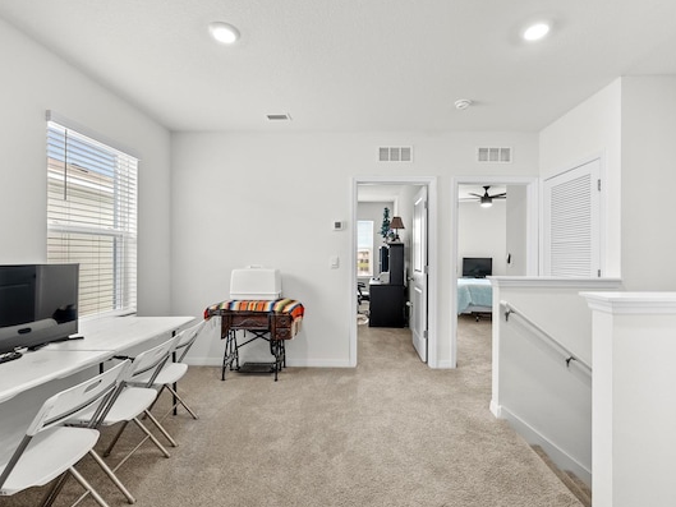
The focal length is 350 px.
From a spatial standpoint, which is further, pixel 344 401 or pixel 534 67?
pixel 344 401

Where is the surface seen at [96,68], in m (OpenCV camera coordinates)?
(-1.80, -1.39, 2.69)

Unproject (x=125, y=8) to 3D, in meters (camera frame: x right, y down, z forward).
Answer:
(-1.19, -1.38, 2.01)

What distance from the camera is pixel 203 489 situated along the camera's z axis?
1.92m

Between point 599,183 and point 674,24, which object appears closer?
point 674,24

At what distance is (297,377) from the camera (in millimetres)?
3630

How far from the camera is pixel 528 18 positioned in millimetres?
1962

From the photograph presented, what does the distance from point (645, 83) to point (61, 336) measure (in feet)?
14.9

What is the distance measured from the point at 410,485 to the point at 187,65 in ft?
10.4

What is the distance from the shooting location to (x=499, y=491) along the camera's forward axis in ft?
6.12

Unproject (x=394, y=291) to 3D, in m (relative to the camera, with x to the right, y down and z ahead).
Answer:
(1.01, 0.68, 6.08)

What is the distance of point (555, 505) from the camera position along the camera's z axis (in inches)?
68.5

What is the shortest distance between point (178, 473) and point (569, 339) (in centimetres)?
292

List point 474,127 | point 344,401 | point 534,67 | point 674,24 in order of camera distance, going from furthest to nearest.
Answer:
1. point 474,127
2. point 344,401
3. point 534,67
4. point 674,24

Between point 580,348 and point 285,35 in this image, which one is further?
point 580,348

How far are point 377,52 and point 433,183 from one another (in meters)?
1.81

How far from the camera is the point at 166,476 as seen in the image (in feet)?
6.66

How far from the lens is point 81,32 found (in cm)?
226

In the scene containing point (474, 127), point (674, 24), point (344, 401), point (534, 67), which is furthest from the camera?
point (474, 127)

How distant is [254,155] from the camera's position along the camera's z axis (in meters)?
4.01

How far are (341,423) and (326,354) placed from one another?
4.31ft

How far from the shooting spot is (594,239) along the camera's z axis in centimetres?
288

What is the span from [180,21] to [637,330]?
2.91 m
